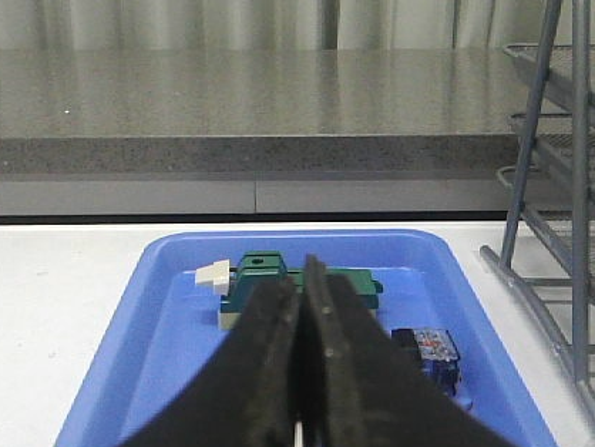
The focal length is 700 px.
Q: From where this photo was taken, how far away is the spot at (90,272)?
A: Depth: 25.0 in.
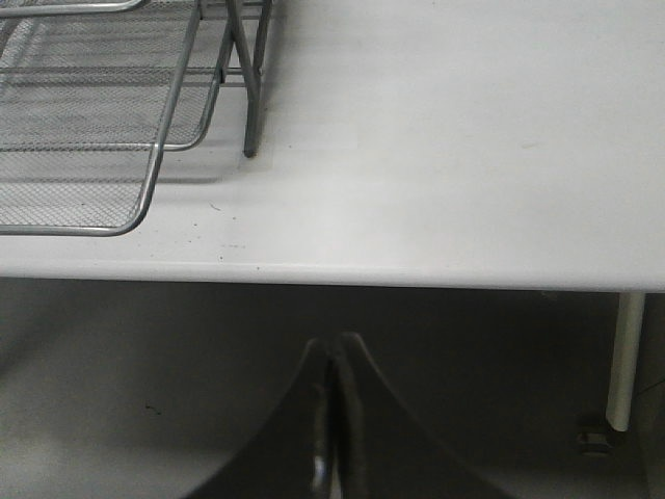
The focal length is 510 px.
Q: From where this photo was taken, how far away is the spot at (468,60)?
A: Depth: 19.5 in.
